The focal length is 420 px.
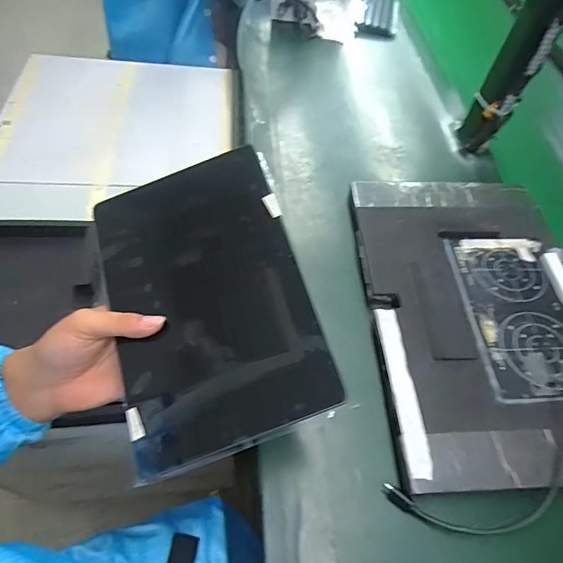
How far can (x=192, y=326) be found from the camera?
0.354 m

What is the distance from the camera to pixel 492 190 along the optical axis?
1.914ft

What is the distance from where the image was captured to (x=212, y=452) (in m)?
0.318

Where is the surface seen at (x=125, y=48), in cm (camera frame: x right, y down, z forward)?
(-41.0, -62.1, 115.5)

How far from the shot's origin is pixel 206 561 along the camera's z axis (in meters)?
0.493

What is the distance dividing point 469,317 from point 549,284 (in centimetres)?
12.1

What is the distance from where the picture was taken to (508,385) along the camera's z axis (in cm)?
41.3

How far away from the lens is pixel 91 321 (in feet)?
1.130

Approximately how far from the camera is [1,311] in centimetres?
56.8

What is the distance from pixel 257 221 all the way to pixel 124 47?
3.395 feet

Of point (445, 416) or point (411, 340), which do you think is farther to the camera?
point (411, 340)

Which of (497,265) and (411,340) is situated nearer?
(411,340)

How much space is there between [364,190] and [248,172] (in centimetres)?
22.8

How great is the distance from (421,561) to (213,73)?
947mm

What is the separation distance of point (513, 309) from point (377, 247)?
170mm

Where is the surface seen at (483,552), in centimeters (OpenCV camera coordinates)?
(17.3, 23.1, 35.3)

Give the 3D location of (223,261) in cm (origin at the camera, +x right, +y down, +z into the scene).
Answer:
(-4.9, -1.8, 37.2)

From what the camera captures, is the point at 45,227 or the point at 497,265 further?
the point at 45,227

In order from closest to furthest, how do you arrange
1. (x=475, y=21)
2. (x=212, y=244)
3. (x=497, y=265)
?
(x=212, y=244) → (x=497, y=265) → (x=475, y=21)

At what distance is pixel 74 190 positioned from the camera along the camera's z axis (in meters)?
0.715

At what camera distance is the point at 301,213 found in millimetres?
572

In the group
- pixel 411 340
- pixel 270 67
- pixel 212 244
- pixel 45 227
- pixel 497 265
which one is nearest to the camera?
pixel 212 244

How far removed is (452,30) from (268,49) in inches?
42.97
